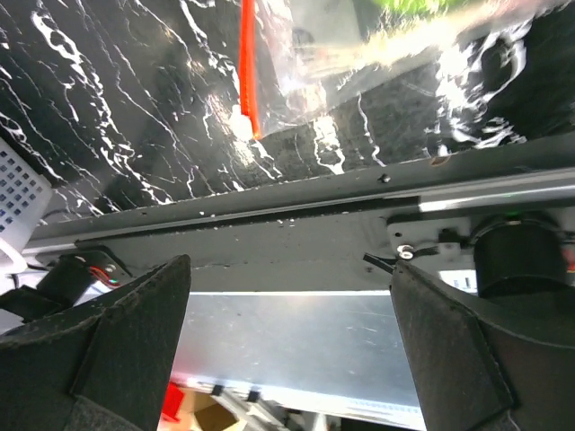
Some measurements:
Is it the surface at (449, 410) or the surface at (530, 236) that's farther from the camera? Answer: The surface at (530, 236).
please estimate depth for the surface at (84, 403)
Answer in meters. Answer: 0.073 meters.
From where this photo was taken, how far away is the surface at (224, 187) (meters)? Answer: 0.356 meters.
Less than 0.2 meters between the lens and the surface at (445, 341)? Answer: Yes.
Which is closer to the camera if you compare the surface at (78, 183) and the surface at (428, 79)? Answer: The surface at (428, 79).
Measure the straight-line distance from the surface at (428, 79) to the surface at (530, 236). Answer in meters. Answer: 0.137 meters.
